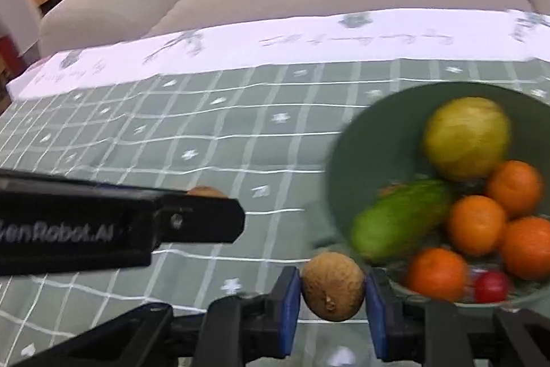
Measuring horizontal pixel position from the image's left edge, is the small red fruit near column 492, row 286 nearer to that edge than the green cucumber?
Options: no | yes
=> no
Suppose the small red fruit near column 492, row 286 leans over sideways onto the green cucumber. Which side of the small red fruit near column 492, row 286 should be propped, left or right, camera's view?
Options: right | left
=> left
Which half of the picture (left or right) would you mask so that the yellow-green round fruit near column 467, row 136 disappears?
Options: right | left
=> right
If y coordinates were measured upward from the bottom edge of the photo, which of the green cucumber or the small red fruit near column 492, row 286 would have the larger y?
Options: the small red fruit | the green cucumber
=> the green cucumber
Facing the lens head-on, would the yellow-green round fruit near column 467, row 136 be off to your right or left?
Options: right | left
=> left
